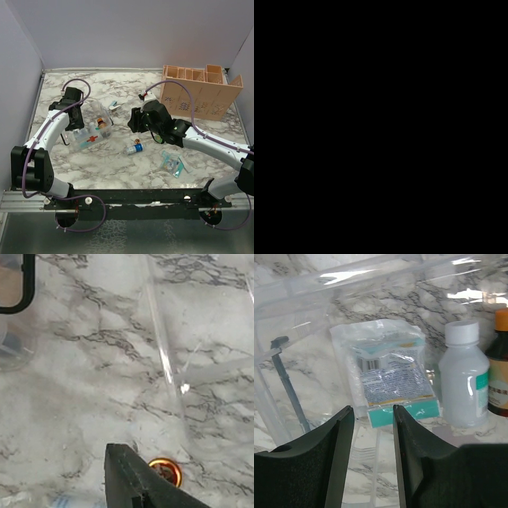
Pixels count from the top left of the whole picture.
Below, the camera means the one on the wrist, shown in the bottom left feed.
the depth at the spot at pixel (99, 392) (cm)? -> 32.7 cm
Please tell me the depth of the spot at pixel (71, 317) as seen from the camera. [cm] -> 33.9 cm
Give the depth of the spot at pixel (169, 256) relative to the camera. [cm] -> 33.3 cm
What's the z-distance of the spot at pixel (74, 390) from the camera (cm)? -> 33.0 cm
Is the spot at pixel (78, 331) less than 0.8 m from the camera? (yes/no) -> Yes
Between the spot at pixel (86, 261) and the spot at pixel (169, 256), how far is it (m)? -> 0.063 m
